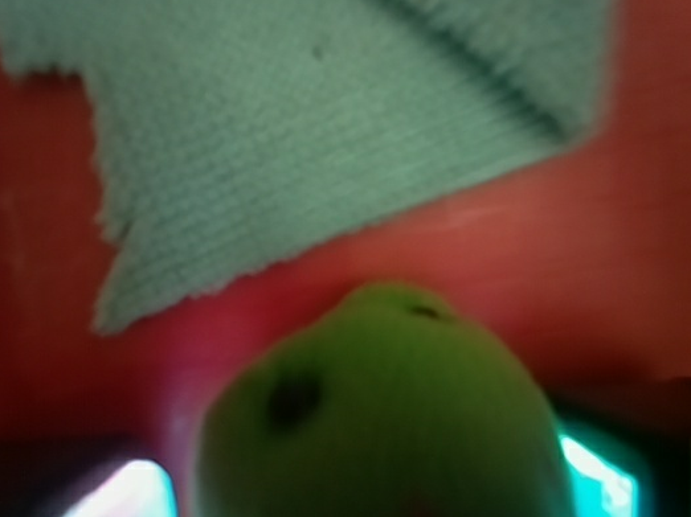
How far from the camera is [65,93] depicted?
0.076 m

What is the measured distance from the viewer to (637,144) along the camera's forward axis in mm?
81

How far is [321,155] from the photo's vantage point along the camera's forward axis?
79 millimetres

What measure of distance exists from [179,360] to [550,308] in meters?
0.071

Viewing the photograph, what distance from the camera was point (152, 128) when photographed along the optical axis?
0.077 meters

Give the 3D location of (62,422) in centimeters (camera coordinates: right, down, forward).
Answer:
(-5.6, 3.2, 8.1)

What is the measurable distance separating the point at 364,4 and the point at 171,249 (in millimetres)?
56

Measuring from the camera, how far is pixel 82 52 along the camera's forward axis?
0.247 ft

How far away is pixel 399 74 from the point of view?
0.260 feet

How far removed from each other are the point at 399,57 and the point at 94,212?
0.062m

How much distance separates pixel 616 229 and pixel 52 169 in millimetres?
105

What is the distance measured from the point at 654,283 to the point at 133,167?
10.1 cm

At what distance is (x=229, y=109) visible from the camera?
7.8 cm

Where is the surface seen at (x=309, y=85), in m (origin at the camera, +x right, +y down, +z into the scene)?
(-0.006, -0.031, 0.078)

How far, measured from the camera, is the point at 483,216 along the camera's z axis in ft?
0.267

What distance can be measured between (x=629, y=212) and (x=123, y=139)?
0.310 feet

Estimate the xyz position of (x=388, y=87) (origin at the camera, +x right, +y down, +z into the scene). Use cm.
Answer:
(0.8, -3.0, 7.9)

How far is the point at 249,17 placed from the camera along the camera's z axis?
0.252ft
